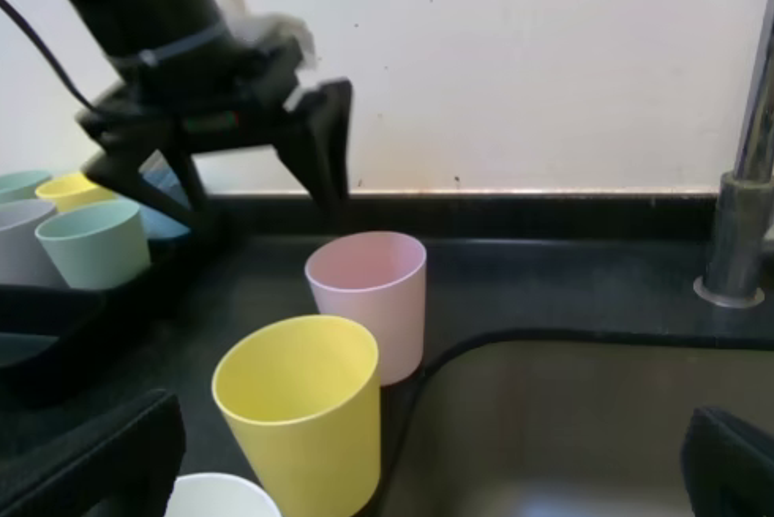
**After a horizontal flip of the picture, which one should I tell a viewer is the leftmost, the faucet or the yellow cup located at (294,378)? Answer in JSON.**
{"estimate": "the faucet"}

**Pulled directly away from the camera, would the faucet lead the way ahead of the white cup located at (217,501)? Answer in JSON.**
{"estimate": "yes"}

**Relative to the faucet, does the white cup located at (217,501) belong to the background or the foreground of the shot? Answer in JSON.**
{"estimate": "the foreground"}

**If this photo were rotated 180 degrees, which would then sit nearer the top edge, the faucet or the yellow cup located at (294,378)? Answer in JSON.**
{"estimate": "the yellow cup"}

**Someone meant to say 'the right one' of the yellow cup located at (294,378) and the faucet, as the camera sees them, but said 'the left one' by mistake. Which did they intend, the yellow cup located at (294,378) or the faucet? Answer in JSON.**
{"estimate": "the faucet"}

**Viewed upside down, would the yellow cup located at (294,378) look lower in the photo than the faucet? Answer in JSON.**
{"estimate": "no"}

